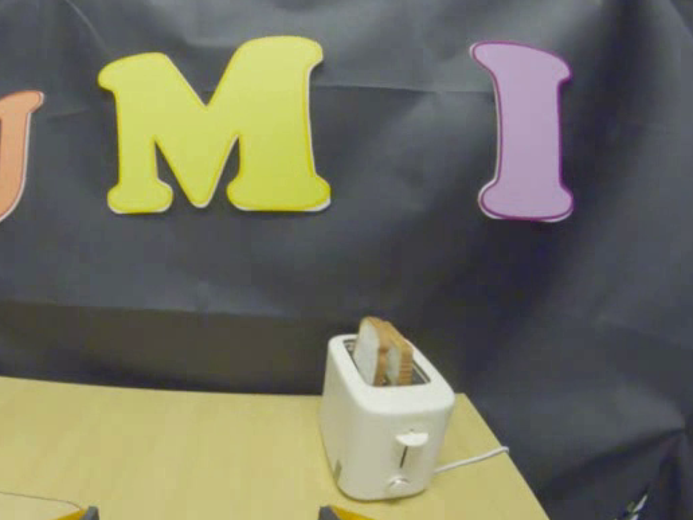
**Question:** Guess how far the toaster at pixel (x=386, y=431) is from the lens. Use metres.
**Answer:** about 0.413 metres

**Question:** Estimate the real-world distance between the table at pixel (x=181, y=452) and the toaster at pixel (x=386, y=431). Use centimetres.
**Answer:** about 29.3 centimetres

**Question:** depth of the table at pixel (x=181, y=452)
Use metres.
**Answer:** about 0.506 metres

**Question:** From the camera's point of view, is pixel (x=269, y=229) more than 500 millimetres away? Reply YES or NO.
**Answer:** YES

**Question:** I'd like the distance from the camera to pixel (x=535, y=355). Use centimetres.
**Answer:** about 65.4 centimetres

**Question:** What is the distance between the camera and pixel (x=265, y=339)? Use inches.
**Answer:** about 25.9 inches

